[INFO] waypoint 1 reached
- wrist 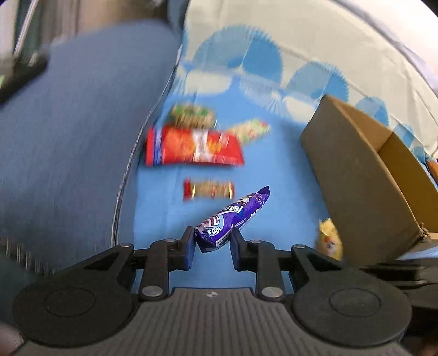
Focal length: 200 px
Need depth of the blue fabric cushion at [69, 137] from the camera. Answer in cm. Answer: That's 10.4 cm.
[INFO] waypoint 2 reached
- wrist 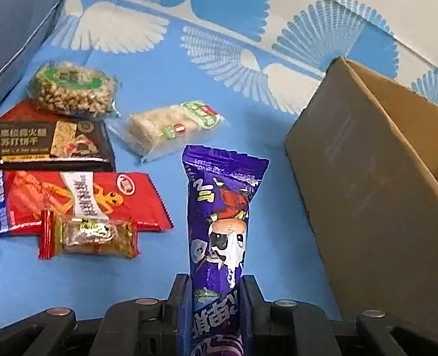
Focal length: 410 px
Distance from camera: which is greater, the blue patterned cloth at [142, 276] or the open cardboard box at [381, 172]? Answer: the open cardboard box
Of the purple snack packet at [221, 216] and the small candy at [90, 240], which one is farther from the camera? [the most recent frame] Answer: The small candy.
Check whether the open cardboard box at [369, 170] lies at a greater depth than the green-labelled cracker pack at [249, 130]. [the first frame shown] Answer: No.
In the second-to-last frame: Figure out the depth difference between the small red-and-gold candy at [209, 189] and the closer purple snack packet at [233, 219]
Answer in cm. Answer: Estimated 10.7 cm.
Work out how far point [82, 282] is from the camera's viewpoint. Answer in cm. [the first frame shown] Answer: 5.6 cm.
